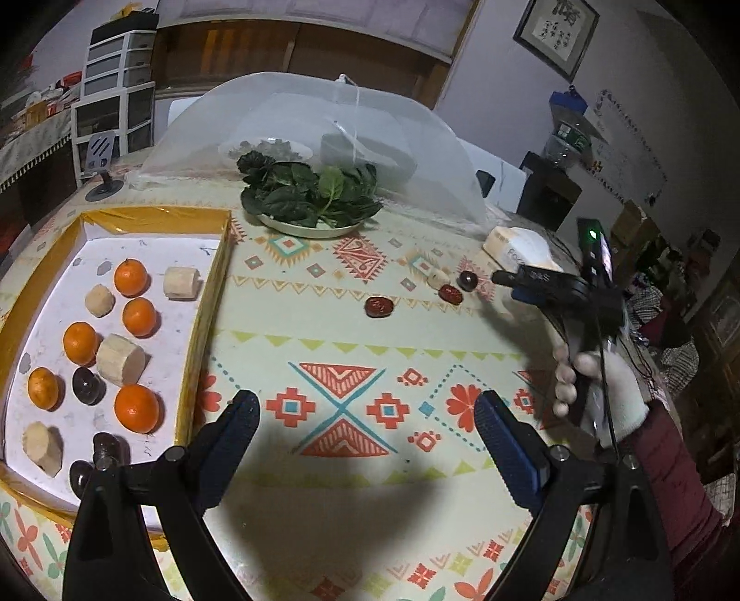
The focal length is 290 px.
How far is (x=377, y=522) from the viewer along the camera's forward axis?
159 mm

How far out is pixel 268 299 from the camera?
0.266 metres

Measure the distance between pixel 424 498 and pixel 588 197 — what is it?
2433mm

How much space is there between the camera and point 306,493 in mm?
161

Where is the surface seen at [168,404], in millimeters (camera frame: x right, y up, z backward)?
(-146, -67, -163)

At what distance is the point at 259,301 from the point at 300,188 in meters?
0.155

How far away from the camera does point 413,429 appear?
218 mm

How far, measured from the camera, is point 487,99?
1093 millimetres

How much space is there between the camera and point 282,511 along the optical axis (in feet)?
0.485

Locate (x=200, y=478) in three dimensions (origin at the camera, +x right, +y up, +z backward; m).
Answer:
(-0.048, -0.047, -0.061)

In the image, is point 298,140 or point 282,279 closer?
point 282,279

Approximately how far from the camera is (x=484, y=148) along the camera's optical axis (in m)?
1.332

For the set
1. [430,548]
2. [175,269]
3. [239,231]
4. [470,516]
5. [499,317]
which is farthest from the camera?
[499,317]

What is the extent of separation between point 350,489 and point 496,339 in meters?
0.251

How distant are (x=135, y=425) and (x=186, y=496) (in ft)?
0.442

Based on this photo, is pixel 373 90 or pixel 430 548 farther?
pixel 373 90

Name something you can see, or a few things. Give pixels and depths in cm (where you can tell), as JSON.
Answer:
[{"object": "mesh cover", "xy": [315, 134]}, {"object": "tray", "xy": [211, 296], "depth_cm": 21.5}, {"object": "plate", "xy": [308, 231], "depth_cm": 33.3}]

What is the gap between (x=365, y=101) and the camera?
0.422 metres
